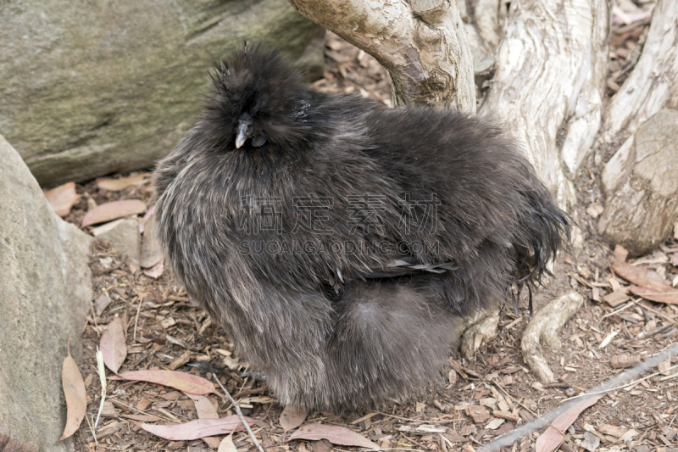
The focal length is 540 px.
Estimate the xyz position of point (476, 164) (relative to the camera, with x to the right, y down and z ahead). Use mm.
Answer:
(598, -269, 2342)

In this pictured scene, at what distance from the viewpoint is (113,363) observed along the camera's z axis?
2.81m

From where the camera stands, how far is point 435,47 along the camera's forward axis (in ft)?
8.63

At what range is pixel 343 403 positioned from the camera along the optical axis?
253 cm

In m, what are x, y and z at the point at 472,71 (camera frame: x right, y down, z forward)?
(0.74, -0.86, 3.00)

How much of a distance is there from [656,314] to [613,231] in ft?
1.71

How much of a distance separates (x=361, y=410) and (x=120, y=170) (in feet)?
8.25

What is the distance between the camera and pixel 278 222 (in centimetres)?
229

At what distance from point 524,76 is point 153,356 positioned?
2.74 meters

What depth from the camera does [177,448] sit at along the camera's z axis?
2.48 metres

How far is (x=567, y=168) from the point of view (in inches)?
128

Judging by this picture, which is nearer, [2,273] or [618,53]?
[2,273]

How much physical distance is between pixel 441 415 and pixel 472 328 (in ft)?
1.68

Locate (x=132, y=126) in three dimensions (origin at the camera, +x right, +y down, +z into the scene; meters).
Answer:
(-1.45, -0.70, 3.79)

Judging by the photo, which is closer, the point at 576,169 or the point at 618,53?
the point at 576,169

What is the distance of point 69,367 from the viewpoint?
2.60 m

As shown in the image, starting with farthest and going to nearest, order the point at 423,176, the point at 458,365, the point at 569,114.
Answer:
1. the point at 569,114
2. the point at 458,365
3. the point at 423,176

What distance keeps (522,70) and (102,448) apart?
311 cm

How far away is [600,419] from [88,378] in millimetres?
2458

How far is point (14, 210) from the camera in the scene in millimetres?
2674

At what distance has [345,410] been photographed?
104 inches

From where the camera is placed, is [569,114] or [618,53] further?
[618,53]

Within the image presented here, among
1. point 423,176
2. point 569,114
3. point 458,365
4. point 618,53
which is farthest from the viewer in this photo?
point 618,53
